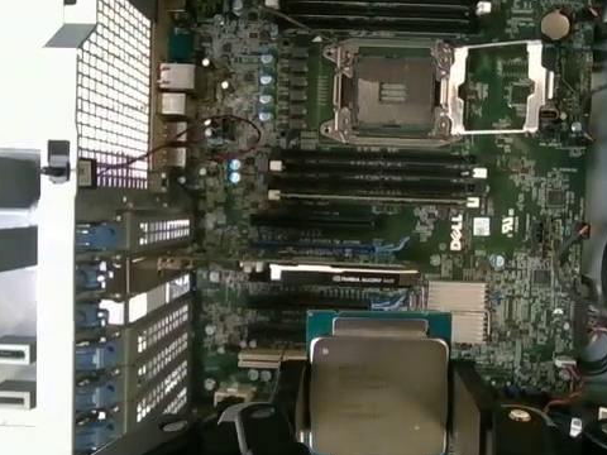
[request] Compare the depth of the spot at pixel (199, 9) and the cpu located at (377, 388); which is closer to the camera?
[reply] the cpu located at (377, 388)
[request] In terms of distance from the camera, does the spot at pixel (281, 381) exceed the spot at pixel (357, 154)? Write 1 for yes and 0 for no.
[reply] 0
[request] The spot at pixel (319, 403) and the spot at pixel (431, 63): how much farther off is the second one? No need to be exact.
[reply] 19 cm
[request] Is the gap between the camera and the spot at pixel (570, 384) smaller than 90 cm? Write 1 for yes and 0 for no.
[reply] 1
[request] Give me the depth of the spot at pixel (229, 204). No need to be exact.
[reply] 37 cm
